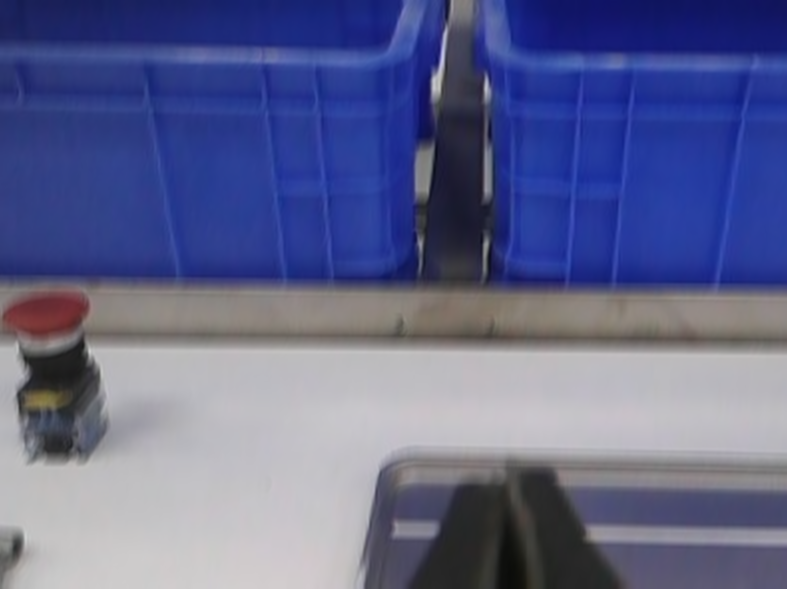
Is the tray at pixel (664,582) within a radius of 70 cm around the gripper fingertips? Yes.
